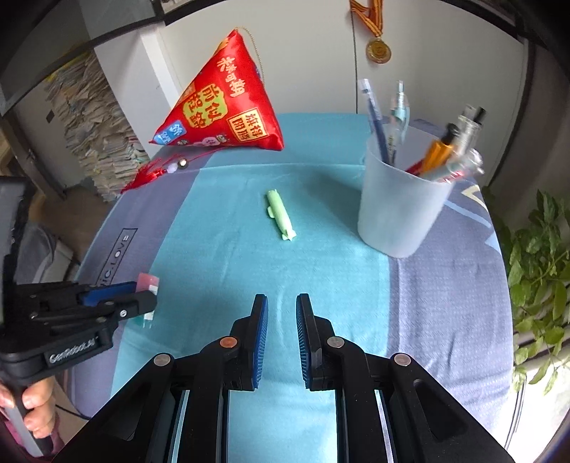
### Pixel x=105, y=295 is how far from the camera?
Roughly 13.3 cm from the viewpoint.

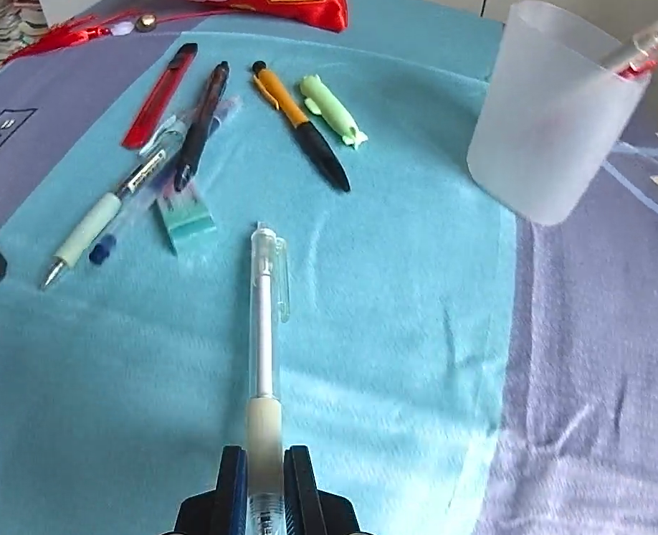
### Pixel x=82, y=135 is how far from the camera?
Roughly 23.1 cm from the viewpoint.

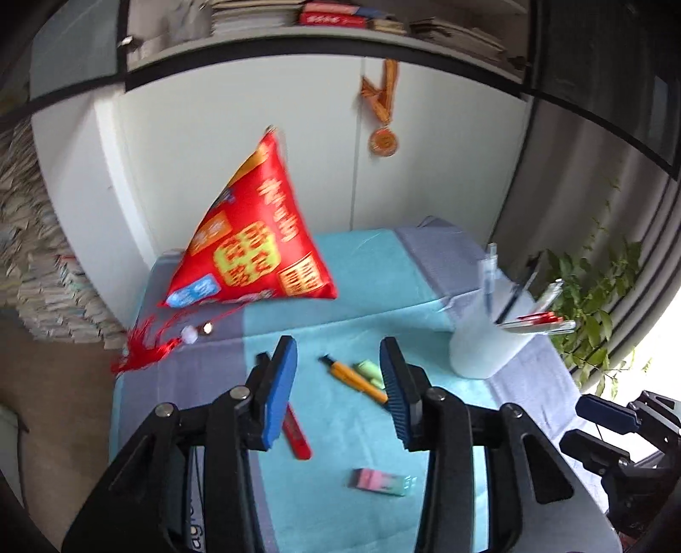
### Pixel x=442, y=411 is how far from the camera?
Roughly 6.5 cm from the viewpoint.

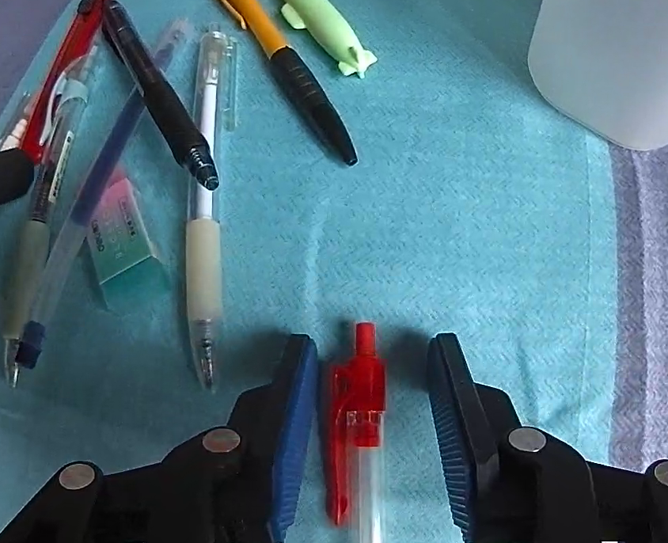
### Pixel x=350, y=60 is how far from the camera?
Roughly 15.2 cm from the viewpoint.

